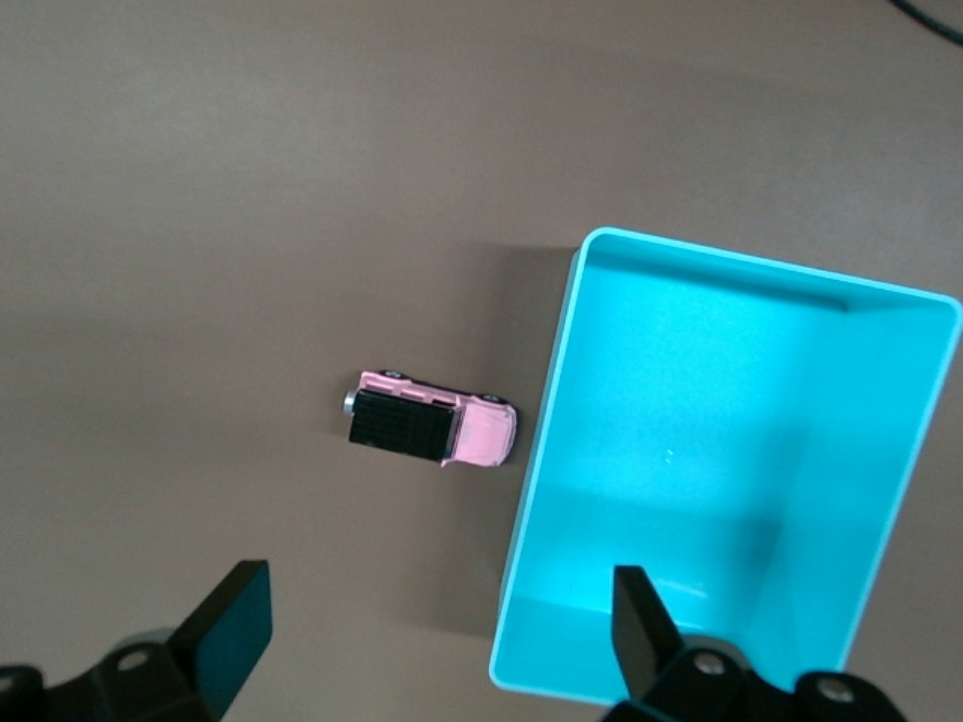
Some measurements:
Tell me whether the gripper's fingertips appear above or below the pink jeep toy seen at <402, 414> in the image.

below

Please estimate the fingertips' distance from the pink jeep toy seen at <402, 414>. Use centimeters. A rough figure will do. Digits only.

23

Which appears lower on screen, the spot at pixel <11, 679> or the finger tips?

the spot at pixel <11, 679>

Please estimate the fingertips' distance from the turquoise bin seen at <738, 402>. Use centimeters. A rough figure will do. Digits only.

32

